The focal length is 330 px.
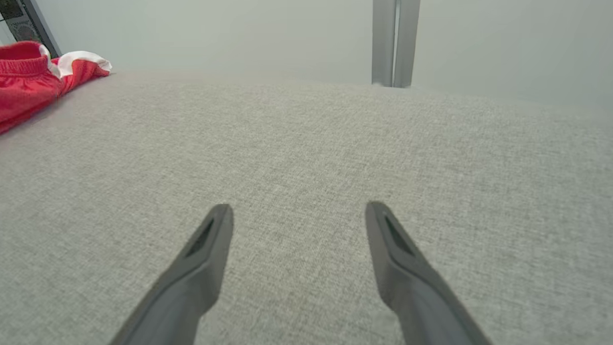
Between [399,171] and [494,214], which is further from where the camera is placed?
[399,171]

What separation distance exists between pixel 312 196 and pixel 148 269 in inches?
3.39

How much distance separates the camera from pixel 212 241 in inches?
3.50

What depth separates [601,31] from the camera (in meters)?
0.460

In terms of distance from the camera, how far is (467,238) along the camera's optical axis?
0.142m

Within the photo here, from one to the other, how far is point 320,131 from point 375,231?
141 mm

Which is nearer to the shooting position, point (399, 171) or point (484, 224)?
point (484, 224)

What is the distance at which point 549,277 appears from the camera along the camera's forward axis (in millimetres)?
124

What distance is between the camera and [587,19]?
0.460m

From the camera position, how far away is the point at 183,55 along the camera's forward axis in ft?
2.672

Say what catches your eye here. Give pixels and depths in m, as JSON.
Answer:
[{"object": "vertical post", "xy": [397, 14], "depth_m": 0.562}]

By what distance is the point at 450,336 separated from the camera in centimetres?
6.5

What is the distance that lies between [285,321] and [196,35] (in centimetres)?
78.4

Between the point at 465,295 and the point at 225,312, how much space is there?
0.293ft

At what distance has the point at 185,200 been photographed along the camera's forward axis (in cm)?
18.1

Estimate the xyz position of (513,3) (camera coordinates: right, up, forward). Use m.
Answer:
(0.294, 0.241, 0.487)

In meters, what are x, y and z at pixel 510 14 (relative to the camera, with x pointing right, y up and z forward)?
(0.295, 0.229, 0.496)

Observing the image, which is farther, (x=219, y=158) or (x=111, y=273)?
(x=219, y=158)
